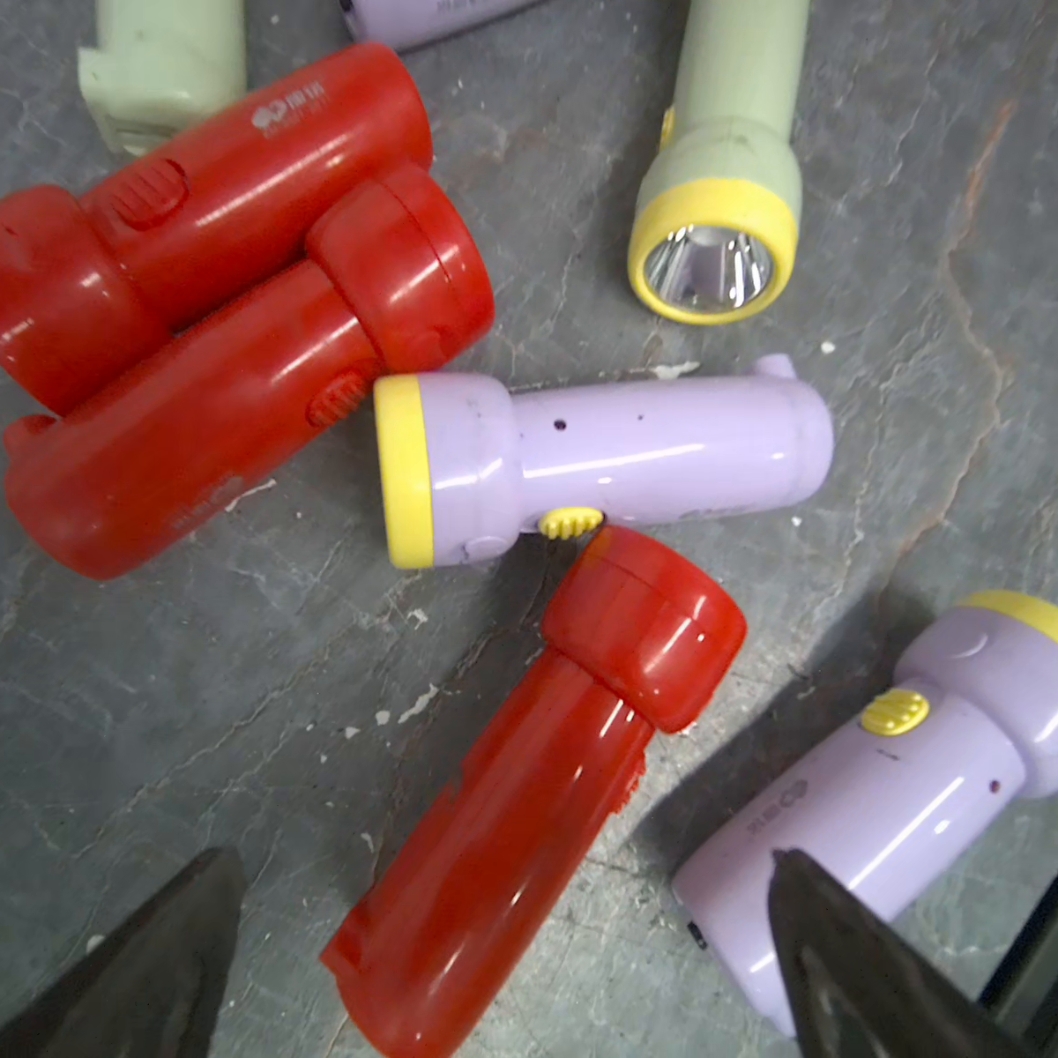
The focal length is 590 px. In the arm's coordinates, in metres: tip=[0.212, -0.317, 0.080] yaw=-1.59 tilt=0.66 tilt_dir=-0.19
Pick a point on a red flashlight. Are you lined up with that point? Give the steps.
Red flashlight: pixel (644, 629)
Where the gripper would land if lowered vertically: (482, 805)
Error right in the image: about 0.036 m
Error up in the image: about 0.037 m
Image right, in the arm's axes = (cos(yaw), sin(yaw)) = (cos(-1.59), sin(-1.59)) = (-0.019, -1.000)
Image up, in the arm's axes = (-sin(yaw), cos(yaw)) = (1.000, -0.019)
Move = error right * image right + error up * image up = 0.036 * (-0.019, -1.000) + 0.037 * (1.000, -0.019) = (0.036, -0.037) m
Target = tip + move = (0.212, -0.317) + (0.036, -0.037) = (0.248, -0.354) m
Distance to move = sqrt(0.036^2 + (-0.037)^2) = 0.052 m
Lined up (within 0.02 m)? 0.052 >= 0.02, so no
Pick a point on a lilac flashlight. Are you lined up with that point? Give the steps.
Lilac flashlight: pixel (502, 465)
Where the gripper would land if lowered vertically: (482, 805)
Error right in the image: about 0.004 m
Error up in the image: about 0.072 m
Image right, in the arm's axes = (cos(yaw), sin(yaw)) = (cos(-1.59), sin(-1.59)) = (-0.019, -1.000)
Image up, in the arm's axes = (-sin(yaw), cos(yaw)) = (1.000, -0.019)
Move = error right * image right + error up * image up = 0.004 * (-0.019, -1.000) + 0.072 * (1.000, -0.019) = (0.072, -0.005) m
Target = tip + move = (0.212, -0.317) + (0.072, -0.005) = (0.284, -0.322) m
Distance to move = sqrt(0.072^2 + (-0.005)^2) = 0.072 m
Lined up (within 0.02 m)? 0.072 >= 0.02, so no
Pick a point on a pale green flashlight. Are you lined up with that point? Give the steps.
Pale green flashlight: pixel (714, 240)
Where the gripper would land if lowered vertically: (482, 805)
Error right in the image: about 0.061 m
Error up in the image: about 0.133 m
Image right, in the arm's axes = (cos(yaw), sin(yaw)) = (cos(-1.59), sin(-1.59)) = (-0.019, -1.000)
Image up, in the arm's axes = (-sin(yaw), cos(yaw)) = (1.000, -0.019)
Move = error right * image right + error up * image up = 0.061 * (-0.019, -1.000) + 0.133 * (1.000, -0.019) = (0.132, -0.064) m
Target = tip + move = (0.212, -0.317) + (0.132, -0.064) = (0.344, -0.381) m
Distance to move = sqrt(0.132^2 + (-0.064)^2) = 0.147 m
Lined up (within 0.02 m)? 0.147 >= 0.02, so no
